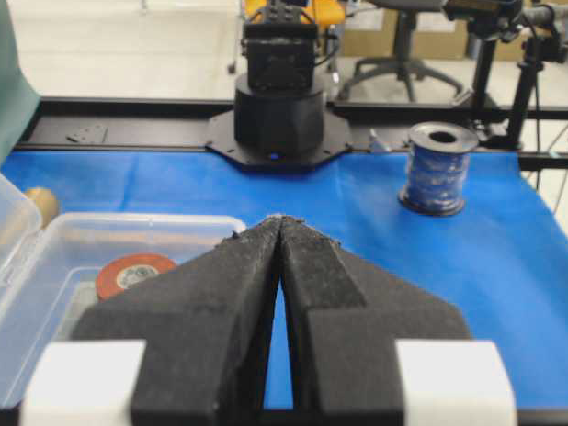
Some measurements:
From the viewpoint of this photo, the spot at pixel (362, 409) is 2.9 inches away.
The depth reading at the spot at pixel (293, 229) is 5.8 inches.
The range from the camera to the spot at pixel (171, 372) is 3.1 inches.
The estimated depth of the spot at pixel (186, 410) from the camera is 2.9 inches.
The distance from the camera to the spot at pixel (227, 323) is 3.6 inches.
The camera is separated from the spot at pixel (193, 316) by 3.6 inches.
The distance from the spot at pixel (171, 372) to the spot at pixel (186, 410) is 0.3 inches.
